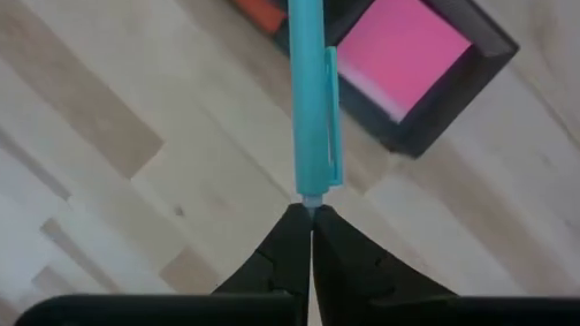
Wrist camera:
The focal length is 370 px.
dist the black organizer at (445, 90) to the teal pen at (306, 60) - 8.9 in
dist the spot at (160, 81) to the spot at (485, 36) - 9.6 in
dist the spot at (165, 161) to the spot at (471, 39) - 10.0 in
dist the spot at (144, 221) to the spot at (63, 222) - 2.8 in
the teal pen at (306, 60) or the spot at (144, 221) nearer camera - the teal pen at (306, 60)
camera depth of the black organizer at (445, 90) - 11.5 in
